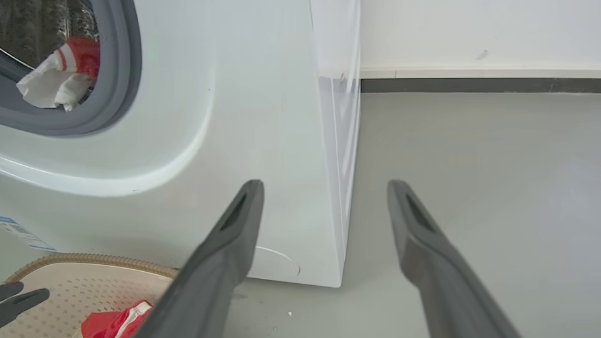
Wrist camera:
**Camera distance of the spot at (444, 0)?
[A] 687 millimetres
[B] 1266 millimetres
[C] 2331 millimetres**
[A]

**distance camera the spot at (63, 267)
[A] 453 millimetres
[B] 870 millimetres**
[A]

**Find the distance between the spot at (183, 168) and the camera.
[A] 207 millimetres
[B] 327 millimetres**
[B]

